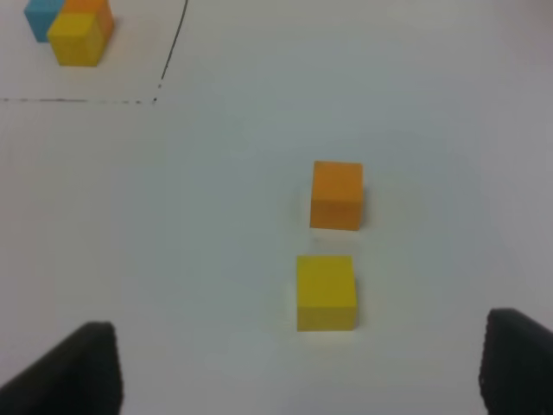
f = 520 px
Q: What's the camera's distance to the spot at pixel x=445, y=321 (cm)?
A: 37.0
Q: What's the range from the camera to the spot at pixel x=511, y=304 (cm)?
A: 37.5
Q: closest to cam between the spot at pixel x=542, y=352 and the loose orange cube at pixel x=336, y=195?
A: spot at pixel x=542, y=352
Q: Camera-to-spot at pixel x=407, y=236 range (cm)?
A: 41.7
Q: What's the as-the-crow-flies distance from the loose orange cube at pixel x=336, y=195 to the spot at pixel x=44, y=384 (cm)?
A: 32.7
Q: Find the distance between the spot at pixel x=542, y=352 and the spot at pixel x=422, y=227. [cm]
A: 33.4
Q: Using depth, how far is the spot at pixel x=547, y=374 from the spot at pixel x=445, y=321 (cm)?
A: 29.0
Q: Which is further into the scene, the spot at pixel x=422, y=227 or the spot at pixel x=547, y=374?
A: spot at pixel x=422, y=227
